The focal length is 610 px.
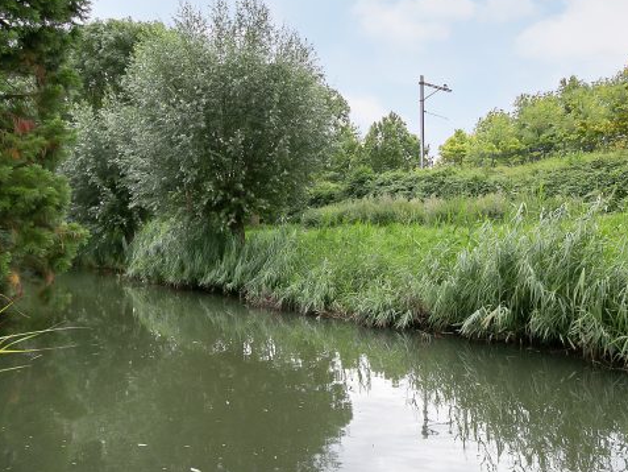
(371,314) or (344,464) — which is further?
(371,314)

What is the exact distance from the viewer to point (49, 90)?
573 cm

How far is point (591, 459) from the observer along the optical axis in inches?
152

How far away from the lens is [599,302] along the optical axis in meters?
5.79

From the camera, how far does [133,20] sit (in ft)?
80.1

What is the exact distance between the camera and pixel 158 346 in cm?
726

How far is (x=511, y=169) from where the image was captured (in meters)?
15.1

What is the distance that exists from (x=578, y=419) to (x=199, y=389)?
3128 mm

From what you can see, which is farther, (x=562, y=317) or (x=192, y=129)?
(x=192, y=129)

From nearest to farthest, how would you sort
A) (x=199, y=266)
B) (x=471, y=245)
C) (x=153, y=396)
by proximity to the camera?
(x=153, y=396) → (x=471, y=245) → (x=199, y=266)

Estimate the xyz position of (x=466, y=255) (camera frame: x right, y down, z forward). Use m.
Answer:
(1.77, 0.22, 7.00)

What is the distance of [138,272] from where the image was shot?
546 inches

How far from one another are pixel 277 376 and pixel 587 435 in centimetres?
282

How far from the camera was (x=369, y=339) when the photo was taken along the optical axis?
24.6 ft

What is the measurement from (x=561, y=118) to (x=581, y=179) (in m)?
15.2

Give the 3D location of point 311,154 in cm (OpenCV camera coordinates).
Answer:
(-5, -154, 1148)

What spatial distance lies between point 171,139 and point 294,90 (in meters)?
2.41

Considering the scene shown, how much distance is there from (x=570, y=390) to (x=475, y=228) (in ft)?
12.5

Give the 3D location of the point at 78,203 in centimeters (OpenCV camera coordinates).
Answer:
(-618, -85, 1602)

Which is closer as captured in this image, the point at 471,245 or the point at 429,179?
the point at 471,245

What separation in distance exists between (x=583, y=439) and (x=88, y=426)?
349cm

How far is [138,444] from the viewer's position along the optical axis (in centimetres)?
406

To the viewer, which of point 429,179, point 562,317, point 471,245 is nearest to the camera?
point 562,317
